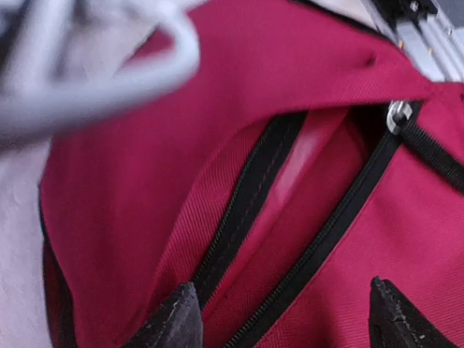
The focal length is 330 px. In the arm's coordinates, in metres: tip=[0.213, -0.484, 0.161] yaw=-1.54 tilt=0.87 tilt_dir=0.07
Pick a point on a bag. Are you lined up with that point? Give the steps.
Bag: at (310, 170)
Spot straight below the gripper: (288, 291)
Gap right in the image ≈ 0.011 m
Gap up in the image ≈ 0.054 m
Image right, in the arm's axes = (cos(yaw), sin(yaw)) = (cos(-1.54), sin(-1.54)) = (0.031, -1.000)
Image up, in the arm's axes = (-sin(yaw), cos(yaw)) = (1.000, 0.031)
Move = gap right · image right + gap up · image up = 0.011 · (0.031, -1.000) + 0.054 · (1.000, 0.031) = (0.054, -0.009) m
Target = tip + move = (0.213, -0.484) + (0.054, -0.009) = (0.267, -0.493) m
Distance to move = √(0.054² + (-0.009)²) = 0.055 m
Lined up (within 0.02 m)? 0.055 ≥ 0.02, so no
